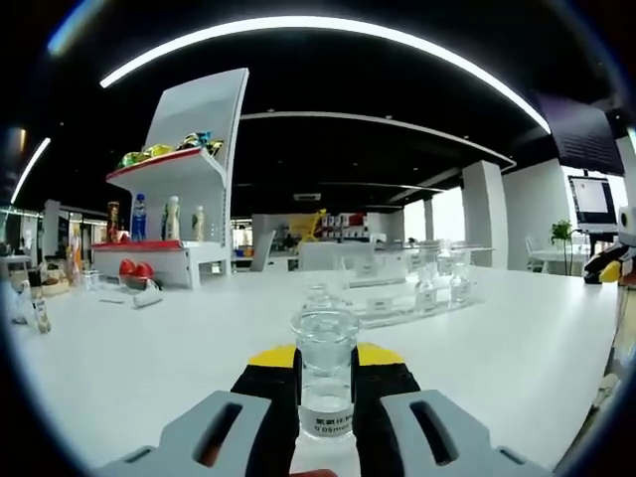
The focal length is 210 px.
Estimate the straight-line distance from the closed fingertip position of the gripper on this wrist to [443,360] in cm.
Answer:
19.8

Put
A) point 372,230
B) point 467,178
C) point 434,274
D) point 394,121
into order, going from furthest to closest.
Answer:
point 372,230 > point 467,178 > point 394,121 > point 434,274

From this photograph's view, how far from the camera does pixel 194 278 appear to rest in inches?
24.94

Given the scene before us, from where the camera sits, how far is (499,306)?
33.2cm

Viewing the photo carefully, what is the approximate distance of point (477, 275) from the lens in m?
0.706

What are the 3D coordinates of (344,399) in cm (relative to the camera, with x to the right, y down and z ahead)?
(1.1, 8.7, 9.1)

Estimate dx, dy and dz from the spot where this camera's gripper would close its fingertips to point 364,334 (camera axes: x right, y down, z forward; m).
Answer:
(0.067, 0.101, 0.193)

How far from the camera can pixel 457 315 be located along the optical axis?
342 millimetres

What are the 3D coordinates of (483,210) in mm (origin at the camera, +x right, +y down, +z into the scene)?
(3308, -660, 3434)

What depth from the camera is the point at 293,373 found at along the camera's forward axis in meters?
0.078

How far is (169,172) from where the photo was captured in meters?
0.736

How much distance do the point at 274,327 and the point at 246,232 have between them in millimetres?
5931

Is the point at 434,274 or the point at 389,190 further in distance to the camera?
the point at 389,190

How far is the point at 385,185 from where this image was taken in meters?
5.252

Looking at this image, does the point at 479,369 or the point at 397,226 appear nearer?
the point at 479,369

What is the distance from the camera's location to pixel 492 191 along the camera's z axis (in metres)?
3.282

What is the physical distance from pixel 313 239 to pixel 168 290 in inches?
89.38

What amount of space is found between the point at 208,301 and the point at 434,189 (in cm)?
573.0

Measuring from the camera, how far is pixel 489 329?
249mm

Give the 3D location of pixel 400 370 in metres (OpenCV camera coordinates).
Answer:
(0.031, 0.052, 0.070)

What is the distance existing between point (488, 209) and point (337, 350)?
4.679 meters

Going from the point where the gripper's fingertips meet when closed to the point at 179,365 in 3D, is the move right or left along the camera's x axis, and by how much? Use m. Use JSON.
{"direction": "left", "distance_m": 0.181}

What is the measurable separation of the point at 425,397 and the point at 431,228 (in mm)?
5838

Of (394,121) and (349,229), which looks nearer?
(394,121)

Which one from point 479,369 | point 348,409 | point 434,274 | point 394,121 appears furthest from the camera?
point 394,121

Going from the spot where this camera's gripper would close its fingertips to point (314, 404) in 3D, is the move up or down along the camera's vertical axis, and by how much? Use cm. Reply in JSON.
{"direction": "down", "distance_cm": 3.9}

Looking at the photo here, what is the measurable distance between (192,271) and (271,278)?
0.374 m
